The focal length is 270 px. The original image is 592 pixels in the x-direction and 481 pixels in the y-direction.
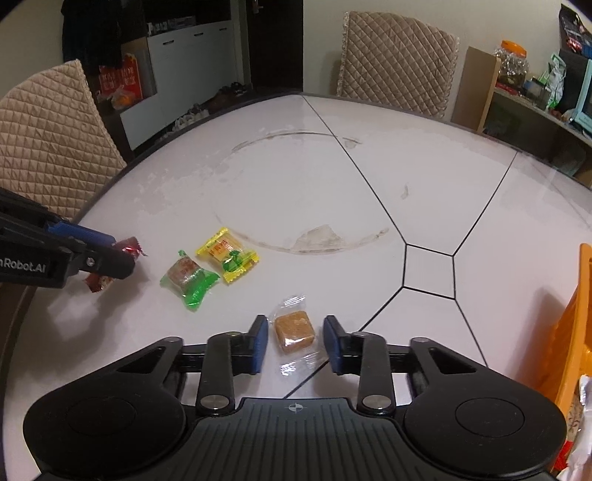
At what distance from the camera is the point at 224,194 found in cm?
25.8

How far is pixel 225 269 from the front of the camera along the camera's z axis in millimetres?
189

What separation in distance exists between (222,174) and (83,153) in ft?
2.13

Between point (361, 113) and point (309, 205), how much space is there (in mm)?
261

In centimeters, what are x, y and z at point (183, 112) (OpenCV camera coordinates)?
(-96.2, -122.6, 200.9)

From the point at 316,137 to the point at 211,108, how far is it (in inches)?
91.73

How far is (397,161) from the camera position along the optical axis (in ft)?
0.98

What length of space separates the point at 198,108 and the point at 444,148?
7.792 feet

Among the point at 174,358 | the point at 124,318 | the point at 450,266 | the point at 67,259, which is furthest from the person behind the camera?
the point at 450,266

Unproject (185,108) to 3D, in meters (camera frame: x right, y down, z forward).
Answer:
(-0.951, -1.269, 2.019)

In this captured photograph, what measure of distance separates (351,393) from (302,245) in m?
0.12

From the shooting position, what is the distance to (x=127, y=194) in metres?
0.27

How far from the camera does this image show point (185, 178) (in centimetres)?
27.9

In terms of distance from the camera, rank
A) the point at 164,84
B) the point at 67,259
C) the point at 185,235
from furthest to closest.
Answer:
the point at 164,84
the point at 185,235
the point at 67,259

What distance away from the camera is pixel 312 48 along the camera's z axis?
1.01 metres

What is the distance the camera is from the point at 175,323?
0.17 meters

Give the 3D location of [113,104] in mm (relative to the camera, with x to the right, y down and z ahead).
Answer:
(-1305, -1082, 1443)

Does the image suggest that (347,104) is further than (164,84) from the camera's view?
No

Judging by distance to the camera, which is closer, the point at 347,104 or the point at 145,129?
the point at 347,104

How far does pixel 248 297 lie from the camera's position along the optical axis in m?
0.18

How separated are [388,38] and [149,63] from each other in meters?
1.69

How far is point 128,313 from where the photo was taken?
0.17 meters

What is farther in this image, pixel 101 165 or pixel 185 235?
pixel 101 165
